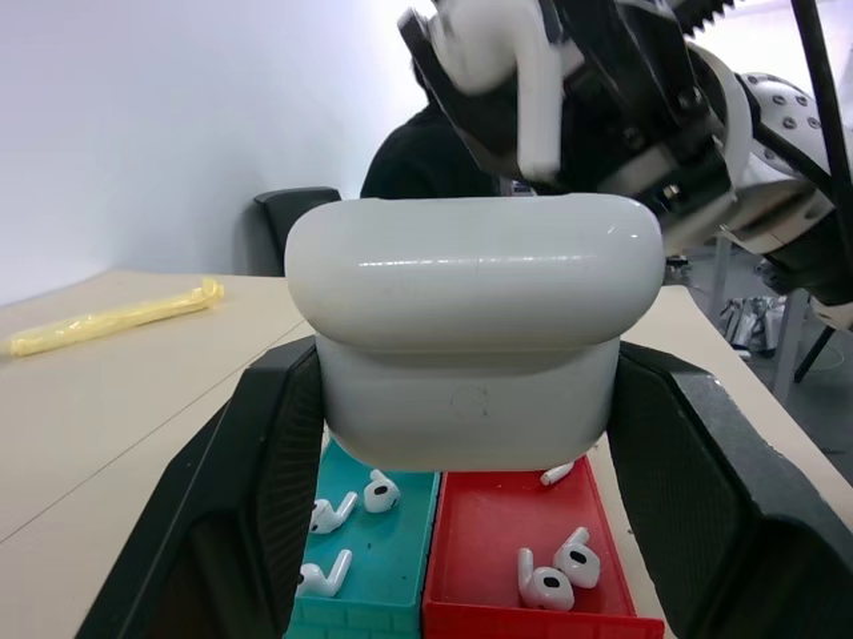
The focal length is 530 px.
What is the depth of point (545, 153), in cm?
13.6
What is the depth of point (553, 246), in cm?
7.3
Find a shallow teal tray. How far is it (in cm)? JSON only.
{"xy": [377, 606], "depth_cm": 18.8}
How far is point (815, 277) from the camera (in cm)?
24.8
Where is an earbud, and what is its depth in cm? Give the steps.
Pixel: (543, 586)
Endpoints: (519, 579), (568, 579)
Size in pixels = 568 - 519 = 49 px
Physical size: about 2.0 cm
Distance from the camera = focal length * physical size / size in pixels = 530 * 2.0 / 49 = 21.6 cm
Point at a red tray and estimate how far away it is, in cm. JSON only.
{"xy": [493, 513], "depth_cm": 26.7}
